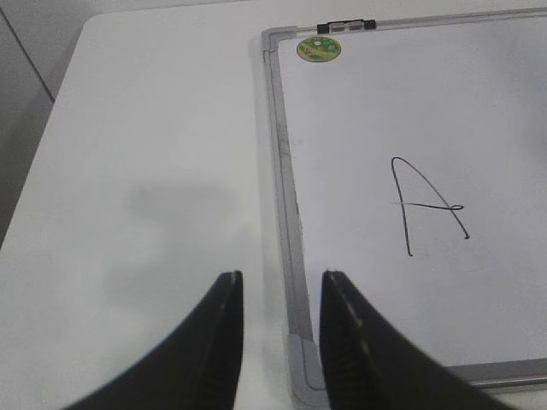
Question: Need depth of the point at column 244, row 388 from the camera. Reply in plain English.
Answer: From the lens, the point at column 244, row 388 is about 29.0 centimeters away.

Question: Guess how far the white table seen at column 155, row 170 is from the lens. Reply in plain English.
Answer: The estimated depth of the white table seen at column 155, row 170 from the camera is 41.1 centimeters.

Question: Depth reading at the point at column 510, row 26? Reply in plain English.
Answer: The distance between the lens and the point at column 510, row 26 is 52.1 centimeters.

